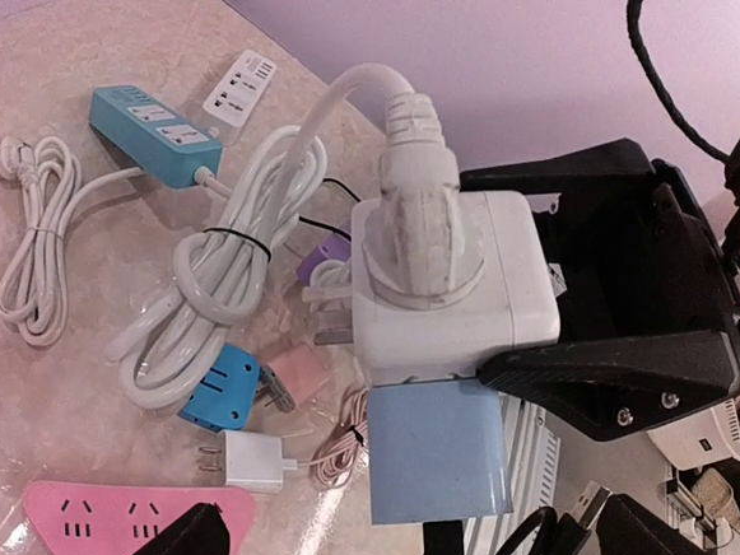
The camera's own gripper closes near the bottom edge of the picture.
How far forward, along the gripper's axis, is the blue power strip near column 144, row 127 from the tips of the jaws (centimeters)? Roughly is fine.
26 cm.
gripper to the blue power strip near column 144, row 127: go left or go right?
Left.
